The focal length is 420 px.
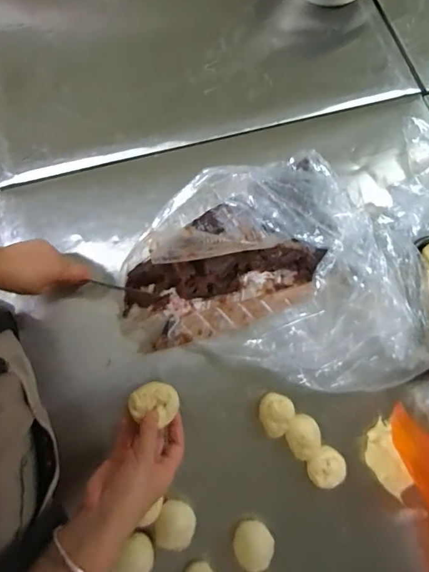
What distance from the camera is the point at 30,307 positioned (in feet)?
2.092

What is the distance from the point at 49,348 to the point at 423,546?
0.607m

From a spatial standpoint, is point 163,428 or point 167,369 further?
point 167,369

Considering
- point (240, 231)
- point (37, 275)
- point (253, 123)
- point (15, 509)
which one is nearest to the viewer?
point (15, 509)

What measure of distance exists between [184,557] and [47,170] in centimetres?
61.3

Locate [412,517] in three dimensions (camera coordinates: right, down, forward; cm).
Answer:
(28.6, 32.7, 70.8)

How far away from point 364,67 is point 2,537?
0.900 metres

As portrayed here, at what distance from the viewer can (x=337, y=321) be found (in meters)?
0.633

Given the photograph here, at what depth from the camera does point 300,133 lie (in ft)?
2.430

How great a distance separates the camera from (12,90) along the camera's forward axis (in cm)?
69.8

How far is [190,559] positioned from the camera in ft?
2.115

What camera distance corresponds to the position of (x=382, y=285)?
620 mm

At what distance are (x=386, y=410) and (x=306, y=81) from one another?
60.1 cm

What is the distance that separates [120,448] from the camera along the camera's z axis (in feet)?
1.694

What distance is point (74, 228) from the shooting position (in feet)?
2.229

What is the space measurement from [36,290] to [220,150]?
0.388 m

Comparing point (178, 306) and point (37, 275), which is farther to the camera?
point (178, 306)

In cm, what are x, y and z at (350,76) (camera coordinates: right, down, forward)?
(27.1, -42.2, 79.0)

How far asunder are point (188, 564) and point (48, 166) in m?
0.623

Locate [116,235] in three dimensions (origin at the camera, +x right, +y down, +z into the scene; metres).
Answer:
(-0.165, -0.088, 0.686)

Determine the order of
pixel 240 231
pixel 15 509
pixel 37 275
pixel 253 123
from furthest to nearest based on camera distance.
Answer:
1. pixel 253 123
2. pixel 240 231
3. pixel 37 275
4. pixel 15 509

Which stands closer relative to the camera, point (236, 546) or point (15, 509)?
point (15, 509)

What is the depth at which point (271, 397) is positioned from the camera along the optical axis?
651mm
